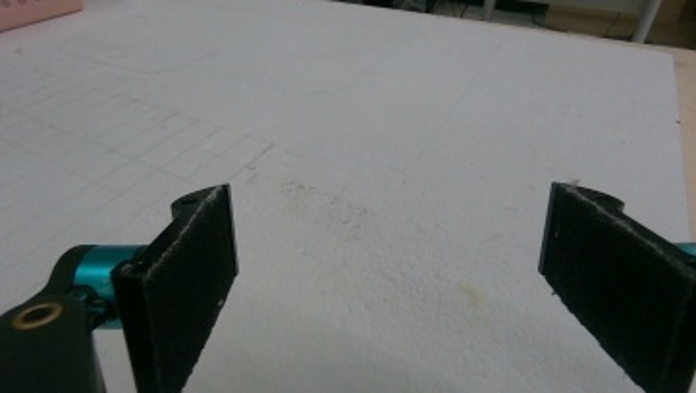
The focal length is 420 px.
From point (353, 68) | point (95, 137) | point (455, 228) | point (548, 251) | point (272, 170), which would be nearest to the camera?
point (548, 251)

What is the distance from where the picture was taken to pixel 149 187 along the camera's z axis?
204mm

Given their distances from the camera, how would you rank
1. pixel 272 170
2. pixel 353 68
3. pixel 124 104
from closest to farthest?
pixel 272 170 < pixel 124 104 < pixel 353 68

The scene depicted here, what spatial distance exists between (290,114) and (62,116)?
146 millimetres

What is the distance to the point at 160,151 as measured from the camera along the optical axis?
229 mm

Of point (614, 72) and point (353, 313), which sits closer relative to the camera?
point (353, 313)

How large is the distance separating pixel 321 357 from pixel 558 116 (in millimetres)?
206

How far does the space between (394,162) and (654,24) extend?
7.532 feet

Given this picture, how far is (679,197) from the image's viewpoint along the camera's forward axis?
19.5cm

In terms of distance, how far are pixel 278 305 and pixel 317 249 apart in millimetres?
30

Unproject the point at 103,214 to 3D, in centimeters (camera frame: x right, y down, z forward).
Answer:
(-11.2, 0.8, 18.9)

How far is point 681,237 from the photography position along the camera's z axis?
0.17 metres

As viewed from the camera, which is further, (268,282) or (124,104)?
(124,104)

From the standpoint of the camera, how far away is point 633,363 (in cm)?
7.2

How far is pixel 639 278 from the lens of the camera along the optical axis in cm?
7.0

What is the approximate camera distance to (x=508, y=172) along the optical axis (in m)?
0.21

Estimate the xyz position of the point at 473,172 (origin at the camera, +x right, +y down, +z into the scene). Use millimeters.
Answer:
(63, -12, 210)

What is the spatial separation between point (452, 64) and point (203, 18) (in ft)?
0.86

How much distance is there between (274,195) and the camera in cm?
19.8

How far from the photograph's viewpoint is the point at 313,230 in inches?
7.08

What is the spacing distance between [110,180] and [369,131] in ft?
0.46

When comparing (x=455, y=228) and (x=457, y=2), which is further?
(x=457, y=2)

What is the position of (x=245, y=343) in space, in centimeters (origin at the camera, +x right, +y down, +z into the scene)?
(-3.4, 4.9, 13.9)
